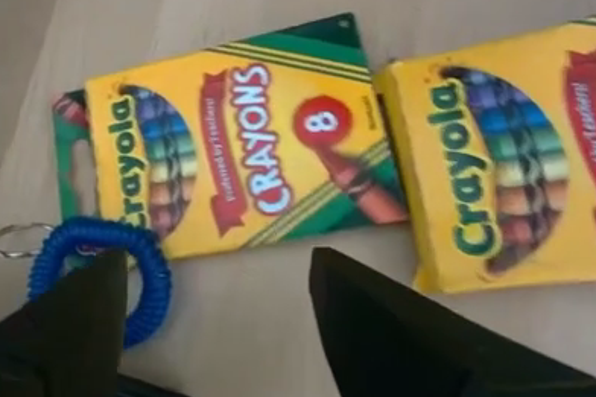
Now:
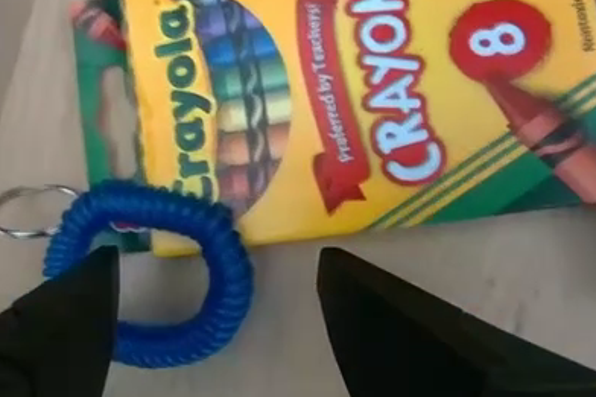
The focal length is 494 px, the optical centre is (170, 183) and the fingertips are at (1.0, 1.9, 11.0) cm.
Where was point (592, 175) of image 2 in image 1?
[378, 206]
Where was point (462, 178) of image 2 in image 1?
[302, 210]
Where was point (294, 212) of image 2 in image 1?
[198, 235]
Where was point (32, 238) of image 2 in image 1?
[22, 257]
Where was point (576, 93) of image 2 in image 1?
[367, 155]
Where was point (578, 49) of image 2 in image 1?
[367, 128]
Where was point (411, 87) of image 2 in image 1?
[270, 152]
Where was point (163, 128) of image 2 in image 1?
[113, 181]
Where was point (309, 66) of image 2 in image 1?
[208, 138]
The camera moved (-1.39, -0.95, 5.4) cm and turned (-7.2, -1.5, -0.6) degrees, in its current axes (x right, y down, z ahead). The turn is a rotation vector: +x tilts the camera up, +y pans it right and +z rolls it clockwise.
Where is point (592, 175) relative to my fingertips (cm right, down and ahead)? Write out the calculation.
Same point in image 1: (378, 206)
Lens distortion: small
Corrected for the turn = (378, 206) rotated by (7.2, 1.5, 0.6) degrees = (394, 146)
Disparity in x = 394 - 592 = -198 px
Pixels from centre = 394 - 170 = 224 px
Depth = (focal length × move right - pixels from centre × move ahead) / disparity = (494 × (-1.39) - 224 × 5.4) / (-198) = (-686.66 - 1209.6) / (-198) = -1896.26 / (-198) = 9.6 cm
Right of the camera = (x - centre x) × depth / focal length = (592 - 170) × 9.6 / 494 = 8.2 cm
Down from the camera = (y - centre y) × depth / focal length = (175 - 183) × 9.6 / 494 = -0.2 cm
Offset = (right, down, depth) - fingertips = (8.2, -0.2, 9.6) - (1.0, 1.9, 11.0) = (7.2, -2.1, -1.4) cm
Between the fingers? no
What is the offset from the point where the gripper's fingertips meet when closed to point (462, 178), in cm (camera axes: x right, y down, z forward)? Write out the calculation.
Same point in image 1: (302, 210)
Lens distortion: small
Corrected for the turn = (302, 210) rotated by (7.2, 1.5, 0.6) degrees = (316, 149)
Disparity in x = 316 - 462 = -146 px
Pixels from centre = 316 - 170 = 146 px
Depth = (focal length × move right - pixels from centre × move ahead) / disparity = (494 × (-1.39) - 146 × 5.4) / (-146) = (-686.66 - 788.4) / (-146) = -1475.06 / (-146) = 10.1 cm
Right of the camera = (x - centre x) × depth / focal length = (462 - 170) × 10.1 / 494 = 6.0 cm
Down from the camera = (y - centre y) × depth / focal length = (178 - 183) × 10.1 / 494 = -0.1 cm
Offset = (right, down, depth) - fingertips = (6.0, -0.1, 10.1) - (1.0, 1.9, 11.0) = (5.0, -2.0, -0.9) cm
Between the fingers? no
